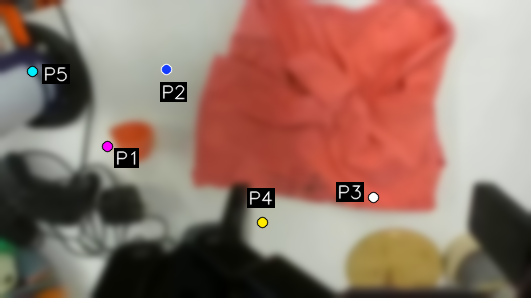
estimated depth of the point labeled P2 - 600 mm
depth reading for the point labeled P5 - 554 mm
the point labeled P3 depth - 639 mm
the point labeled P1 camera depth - 668 mm
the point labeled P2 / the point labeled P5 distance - 171 mm
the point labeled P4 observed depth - 705 mm
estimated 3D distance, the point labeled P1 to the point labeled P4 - 286 mm
